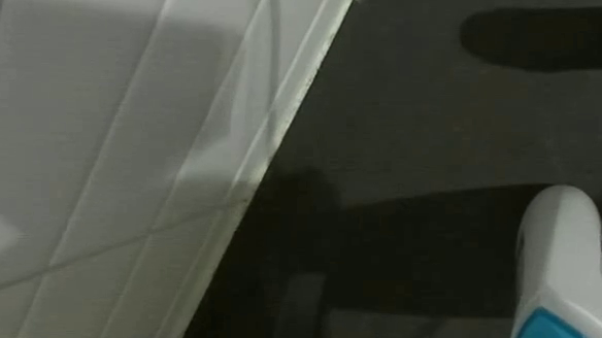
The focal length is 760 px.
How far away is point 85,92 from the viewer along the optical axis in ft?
0.86

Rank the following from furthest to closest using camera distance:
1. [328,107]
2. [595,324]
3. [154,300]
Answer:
[328,107], [154,300], [595,324]

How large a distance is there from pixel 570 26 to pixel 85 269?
276 mm

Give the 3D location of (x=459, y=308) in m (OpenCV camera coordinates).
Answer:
(0.095, 0.084, 0.443)

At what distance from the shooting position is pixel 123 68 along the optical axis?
27.6cm

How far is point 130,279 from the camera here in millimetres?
389

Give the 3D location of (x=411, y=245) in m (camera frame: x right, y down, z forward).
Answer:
(0.067, 0.046, 0.450)

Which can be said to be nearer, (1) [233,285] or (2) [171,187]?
(2) [171,187]

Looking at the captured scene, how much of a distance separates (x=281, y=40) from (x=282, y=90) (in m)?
0.04

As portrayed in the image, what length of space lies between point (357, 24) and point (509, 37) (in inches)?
3.56

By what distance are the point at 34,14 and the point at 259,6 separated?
0.14 metres

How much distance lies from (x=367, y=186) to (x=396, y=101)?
0.05 metres

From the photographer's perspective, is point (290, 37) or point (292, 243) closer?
point (290, 37)

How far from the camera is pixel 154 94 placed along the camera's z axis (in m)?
0.31

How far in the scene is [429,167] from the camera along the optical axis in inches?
17.38

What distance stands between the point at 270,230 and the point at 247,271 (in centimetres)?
3.2

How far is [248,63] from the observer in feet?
1.23

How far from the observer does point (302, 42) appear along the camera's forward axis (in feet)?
1.40

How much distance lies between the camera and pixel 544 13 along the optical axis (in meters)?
0.41

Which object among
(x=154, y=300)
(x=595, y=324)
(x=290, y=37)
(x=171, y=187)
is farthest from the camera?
(x=154, y=300)

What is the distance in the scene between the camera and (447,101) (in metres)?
0.43

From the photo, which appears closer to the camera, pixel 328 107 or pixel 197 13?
pixel 197 13

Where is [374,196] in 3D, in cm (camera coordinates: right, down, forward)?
(4.5, 1.7, 45.6)
